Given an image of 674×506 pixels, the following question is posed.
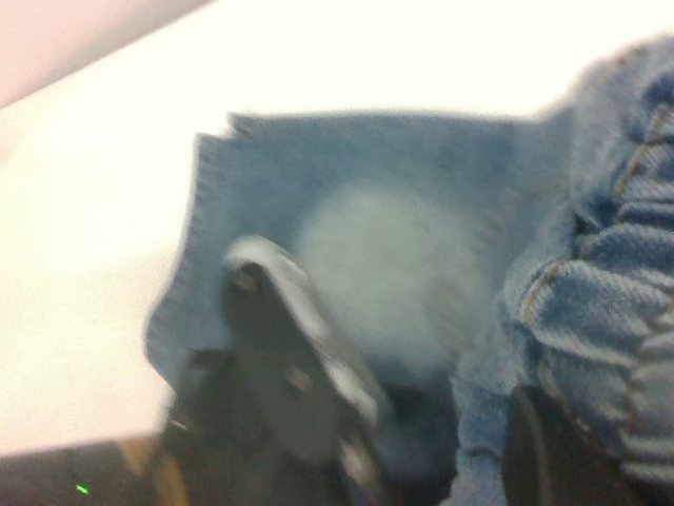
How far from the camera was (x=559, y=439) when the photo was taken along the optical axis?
0.101 meters

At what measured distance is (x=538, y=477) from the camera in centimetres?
9.3

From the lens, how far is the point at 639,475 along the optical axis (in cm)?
11.3

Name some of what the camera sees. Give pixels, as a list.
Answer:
- gathered waistband (621, 306)

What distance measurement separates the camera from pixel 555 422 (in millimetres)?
106
